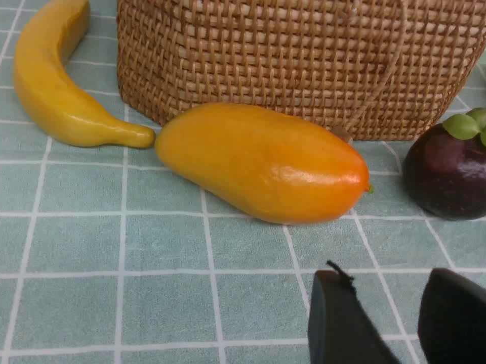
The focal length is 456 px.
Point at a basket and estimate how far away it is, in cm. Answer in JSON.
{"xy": [285, 60], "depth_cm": 26.9}
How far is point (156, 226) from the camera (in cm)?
26.3
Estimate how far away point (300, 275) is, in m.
0.253
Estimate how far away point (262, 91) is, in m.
0.282
